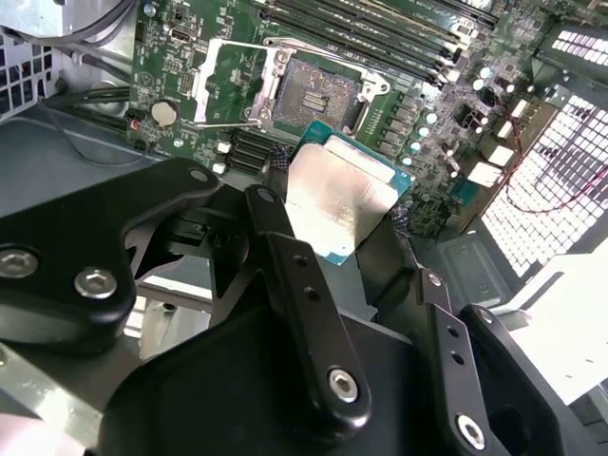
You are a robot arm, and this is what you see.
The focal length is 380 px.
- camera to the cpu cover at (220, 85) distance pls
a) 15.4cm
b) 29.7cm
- b
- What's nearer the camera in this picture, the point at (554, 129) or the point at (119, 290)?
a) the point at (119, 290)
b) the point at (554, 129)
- a
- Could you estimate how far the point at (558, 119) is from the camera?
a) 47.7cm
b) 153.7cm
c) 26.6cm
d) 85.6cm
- c
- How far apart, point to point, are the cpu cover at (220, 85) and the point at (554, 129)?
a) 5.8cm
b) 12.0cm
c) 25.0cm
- c
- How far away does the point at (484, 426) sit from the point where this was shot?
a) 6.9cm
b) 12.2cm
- a
